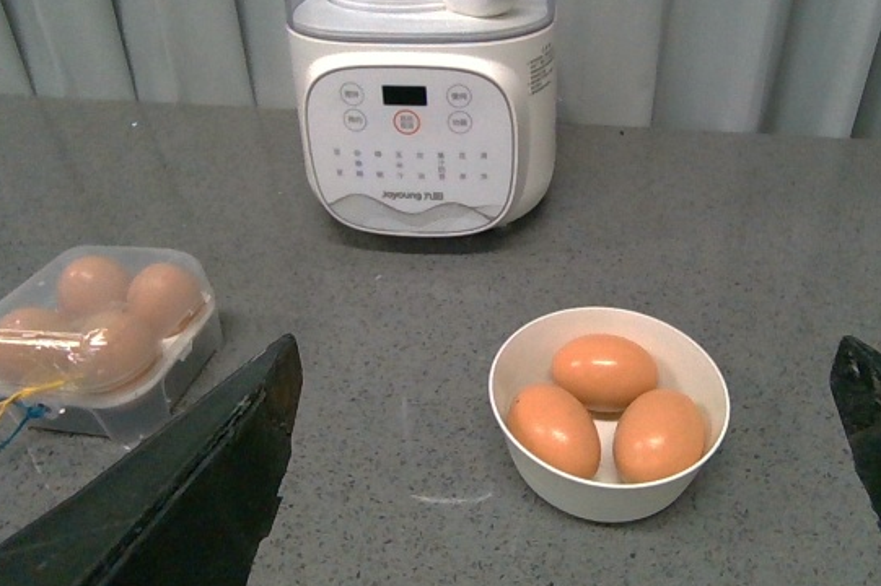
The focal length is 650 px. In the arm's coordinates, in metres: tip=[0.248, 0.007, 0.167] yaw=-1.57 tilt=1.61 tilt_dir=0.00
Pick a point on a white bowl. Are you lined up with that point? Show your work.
White bowl: at (600, 498)
Going straight down, the gripper lands: below the image
Offset right in the image ≈ 0.033 m
Offset up in the image ≈ 0.118 m
Image right, in the arm's axes = (cos(yaw), sin(yaw)) = (cos(-1.57), sin(-1.57)) = (0.001, -1.000)
Image up, in the arm's axes = (-sin(yaw), cos(yaw)) = (1.000, 0.001)
Move = offset right · image right + offset up · image up = 0.033 · (0.001, -1.000) + 0.118 · (1.000, 0.001) = (0.118, -0.033) m
Target = tip + move = (0.248, 0.007) + (0.118, -0.033) = (0.366, -0.026) m
Length of the move = √(0.118² + (-0.033)²) = 0.123 m
Lined up (within 0.02 m)? 0.123 ≥ 0.02, so no
